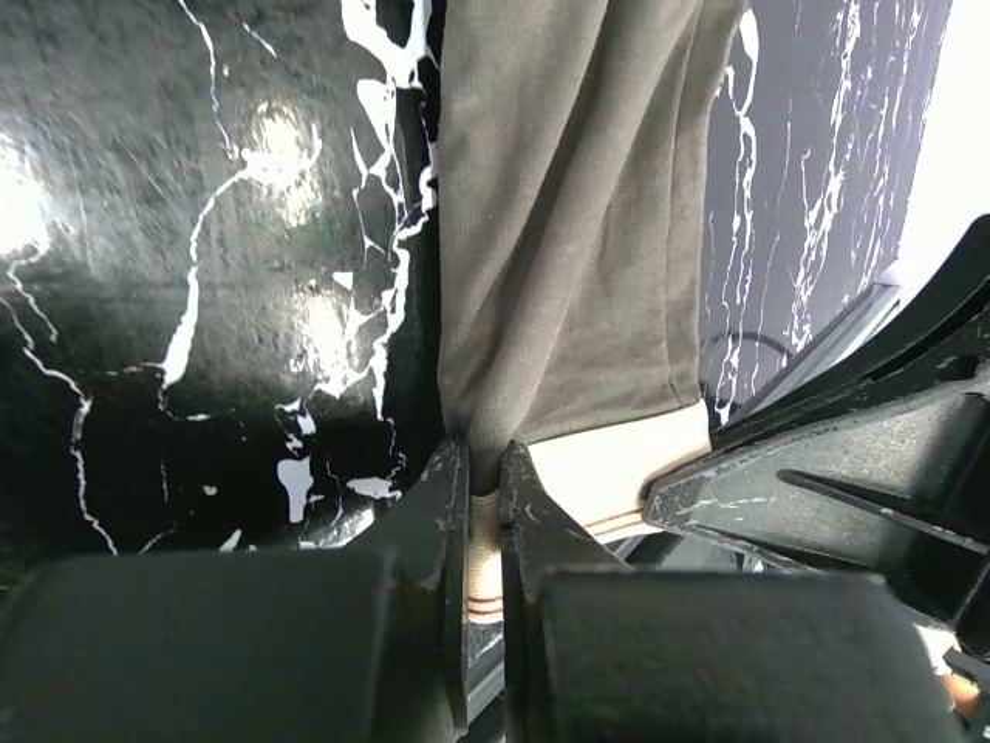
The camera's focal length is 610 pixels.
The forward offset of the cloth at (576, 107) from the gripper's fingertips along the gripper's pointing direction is 2.3 in.
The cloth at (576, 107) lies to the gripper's right.
